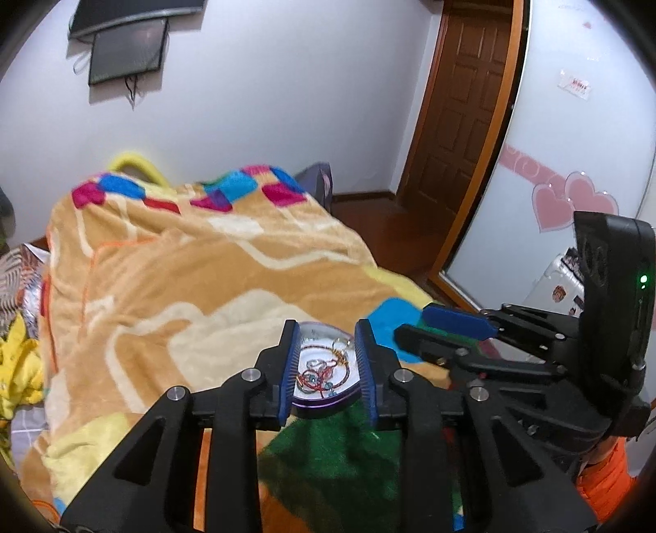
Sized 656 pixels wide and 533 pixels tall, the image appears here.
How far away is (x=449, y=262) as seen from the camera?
1255mm

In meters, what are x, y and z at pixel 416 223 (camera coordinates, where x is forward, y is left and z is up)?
(2.008, -0.742, 0.340)

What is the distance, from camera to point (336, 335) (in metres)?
0.27

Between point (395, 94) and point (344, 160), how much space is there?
27.97 inches

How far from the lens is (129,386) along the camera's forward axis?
17.2 cm

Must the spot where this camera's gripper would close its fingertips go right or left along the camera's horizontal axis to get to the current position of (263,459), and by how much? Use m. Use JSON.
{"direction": "left", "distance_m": 0.056}

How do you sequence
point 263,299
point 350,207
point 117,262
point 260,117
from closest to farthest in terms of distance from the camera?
point 263,299
point 117,262
point 260,117
point 350,207

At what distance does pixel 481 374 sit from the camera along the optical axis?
3.90 inches

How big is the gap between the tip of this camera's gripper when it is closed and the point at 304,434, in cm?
13.6

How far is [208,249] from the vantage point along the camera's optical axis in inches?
13.35

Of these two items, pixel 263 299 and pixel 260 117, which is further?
pixel 260 117

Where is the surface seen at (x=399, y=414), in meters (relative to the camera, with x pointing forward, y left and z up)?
(0.062, -0.021, -0.044)

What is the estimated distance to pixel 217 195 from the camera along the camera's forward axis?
676 millimetres

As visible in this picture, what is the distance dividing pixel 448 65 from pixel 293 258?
81.69 inches

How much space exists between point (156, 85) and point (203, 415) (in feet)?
4.70

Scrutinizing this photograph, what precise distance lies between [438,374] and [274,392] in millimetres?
240

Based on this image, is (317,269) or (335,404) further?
(317,269)

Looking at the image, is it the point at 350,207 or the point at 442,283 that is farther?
the point at 350,207

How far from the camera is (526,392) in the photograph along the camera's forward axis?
7.5cm

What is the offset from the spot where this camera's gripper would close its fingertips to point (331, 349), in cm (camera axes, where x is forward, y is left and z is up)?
(12.4, -0.4, -5.4)

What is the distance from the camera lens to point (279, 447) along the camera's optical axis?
0.18 meters

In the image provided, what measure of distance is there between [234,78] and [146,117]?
50.9 centimetres

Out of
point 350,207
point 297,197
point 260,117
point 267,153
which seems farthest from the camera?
point 350,207

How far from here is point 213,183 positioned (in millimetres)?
720

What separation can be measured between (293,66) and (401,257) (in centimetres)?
136.7

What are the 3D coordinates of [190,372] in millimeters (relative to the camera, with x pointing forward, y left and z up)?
(216, 142, -112)

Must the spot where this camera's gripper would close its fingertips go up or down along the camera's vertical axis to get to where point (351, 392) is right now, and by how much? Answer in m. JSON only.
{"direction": "down", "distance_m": 0.081}
